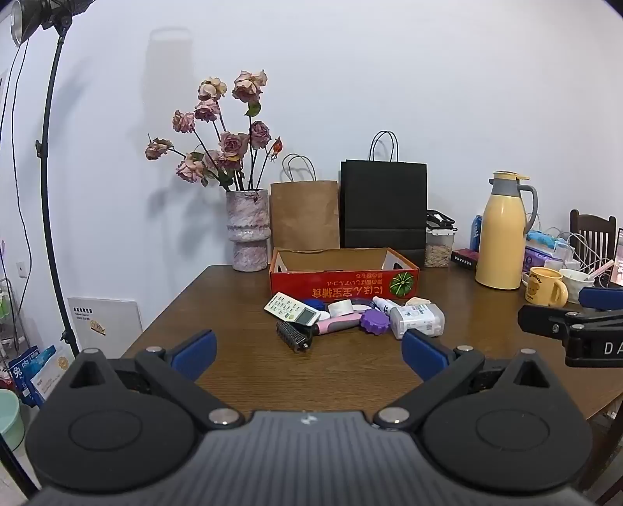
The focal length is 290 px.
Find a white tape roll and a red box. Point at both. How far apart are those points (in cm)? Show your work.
White tape roll: at (341, 308), depth: about 52.0 cm
Red box: at (345, 282), depth: about 61.9 cm
Gap across the image: about 4.5 cm
Depth gap = 61.9 - 52.0 = 9.9 cm
Total distance = sqrt(gap across the image^2 + depth gap^2) = sqrt(4.5^2 + 9.9^2) = 10.9 cm
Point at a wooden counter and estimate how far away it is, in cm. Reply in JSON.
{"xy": [241, 373], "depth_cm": 38.1}
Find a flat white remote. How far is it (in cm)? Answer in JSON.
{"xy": [292, 309], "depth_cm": 54.3}
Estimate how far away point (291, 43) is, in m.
0.785
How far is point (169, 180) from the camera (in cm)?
89.7
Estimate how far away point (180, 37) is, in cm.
75.4
